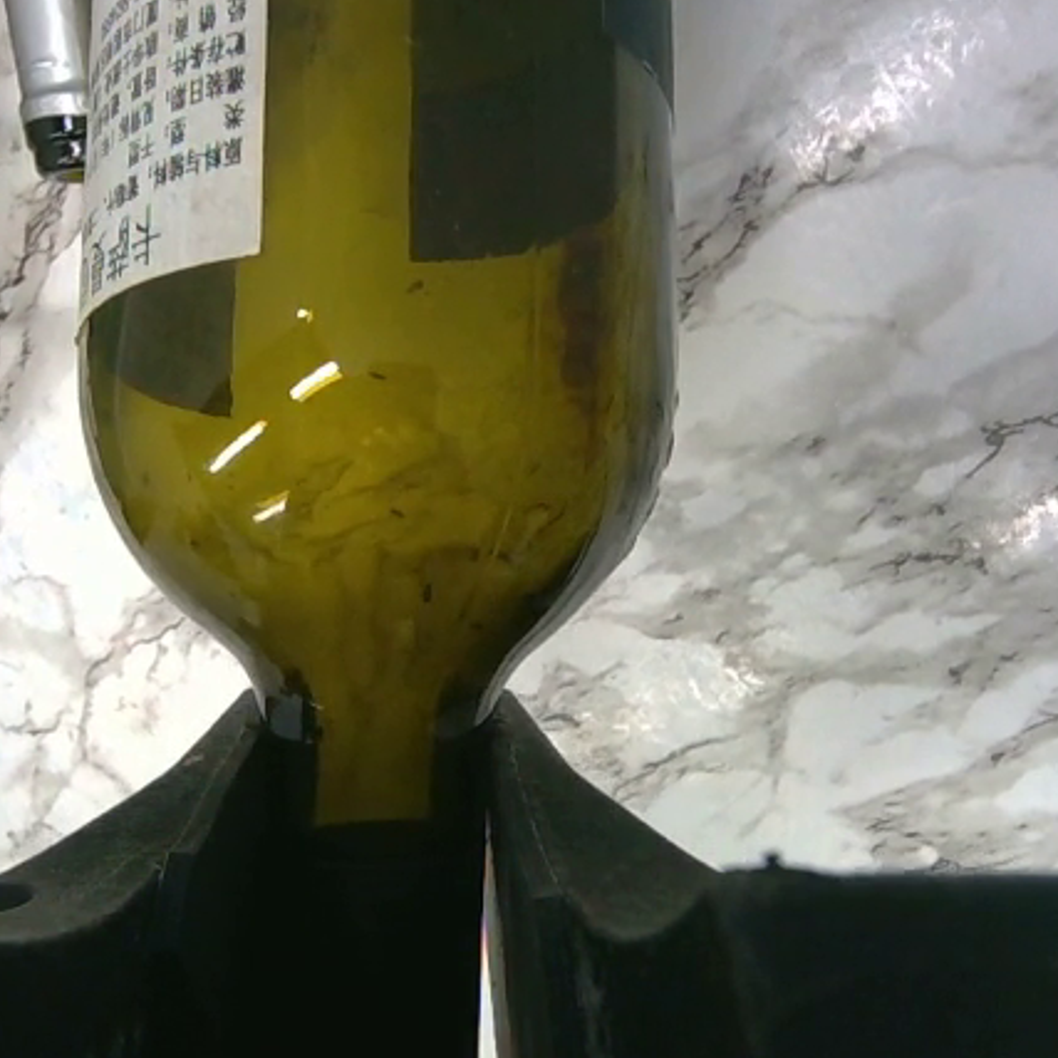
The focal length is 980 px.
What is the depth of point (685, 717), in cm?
25.1
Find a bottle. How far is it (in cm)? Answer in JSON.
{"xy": [377, 340], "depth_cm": 9.8}
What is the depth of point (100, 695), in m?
0.333
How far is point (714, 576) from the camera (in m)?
0.238
